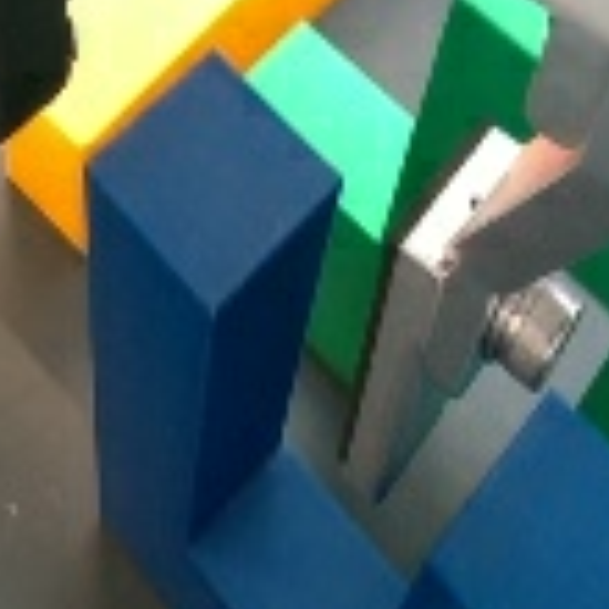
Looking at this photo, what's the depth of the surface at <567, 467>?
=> 12.7 cm
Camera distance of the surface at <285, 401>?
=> 18.0 cm
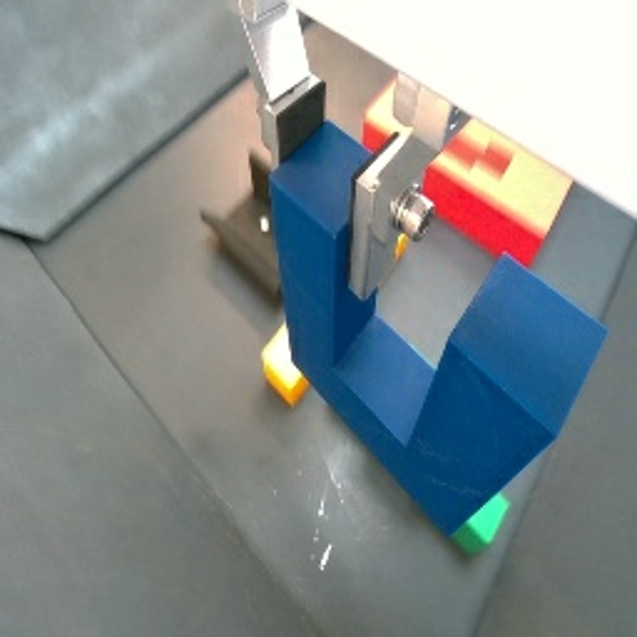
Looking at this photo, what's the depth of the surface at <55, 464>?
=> 28.8 cm
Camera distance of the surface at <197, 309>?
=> 43.0 cm
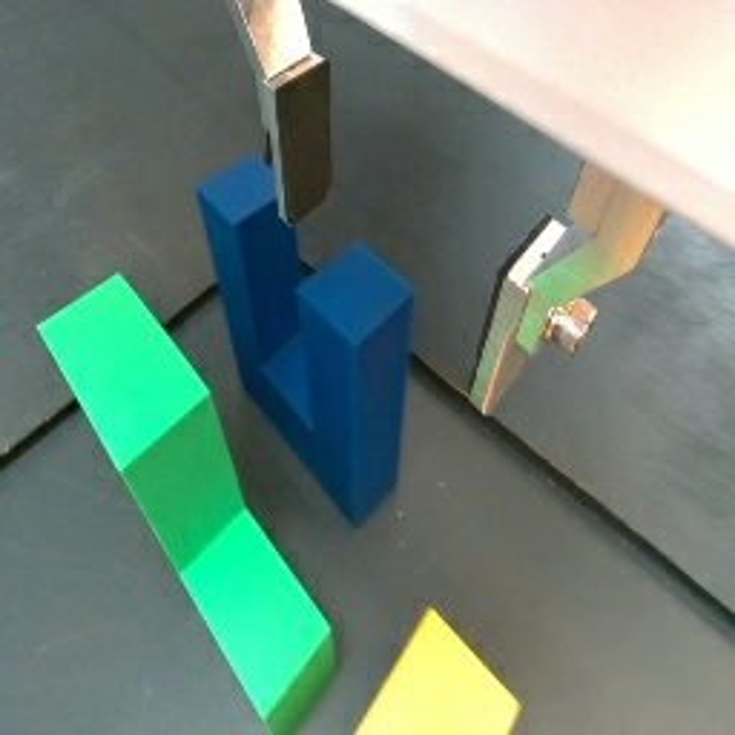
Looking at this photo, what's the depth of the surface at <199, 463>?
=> 14.6 cm
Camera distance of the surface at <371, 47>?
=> 28.5 cm
